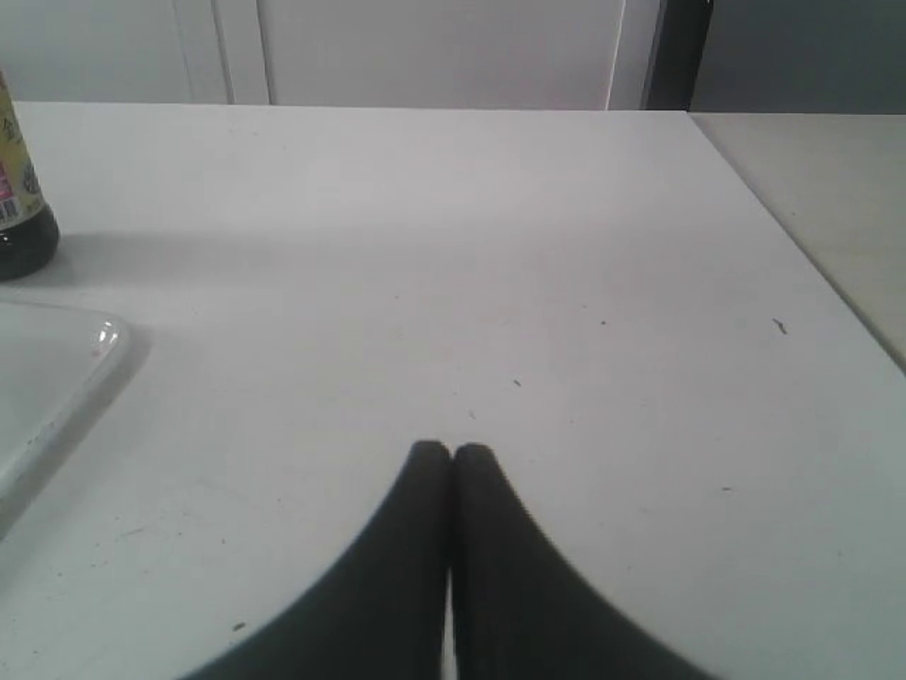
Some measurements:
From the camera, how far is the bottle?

Looking through the camera, the bottle is about 42.9 cm away.

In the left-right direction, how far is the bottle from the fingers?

For the fingers to line up with the bottle, the hand should shift 25.2 cm left.

